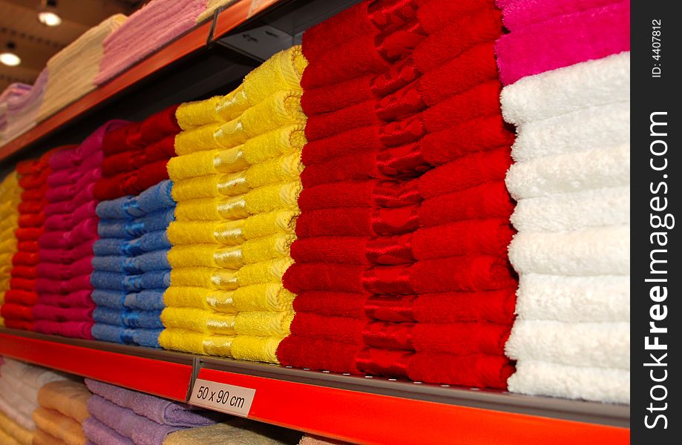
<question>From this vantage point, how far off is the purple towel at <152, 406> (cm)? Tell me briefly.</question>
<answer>The estimated depth of the purple towel at <152, 406> from the camera is 126.3 centimetres.</answer>
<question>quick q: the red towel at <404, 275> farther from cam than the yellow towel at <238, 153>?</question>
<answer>No.</answer>
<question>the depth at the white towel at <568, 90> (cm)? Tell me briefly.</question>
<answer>Measured from the camera, the white towel at <568, 90> is 80.0 centimetres away.</answer>
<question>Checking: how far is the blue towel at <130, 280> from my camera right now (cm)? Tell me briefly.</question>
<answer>From the lens, the blue towel at <130, 280> is about 138.3 centimetres away.</answer>
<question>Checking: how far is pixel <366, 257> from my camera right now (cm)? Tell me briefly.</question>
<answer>The z-distance from the camera to pixel <366, 257> is 98.5 centimetres.</answer>
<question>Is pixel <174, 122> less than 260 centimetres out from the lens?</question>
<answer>Yes.</answer>
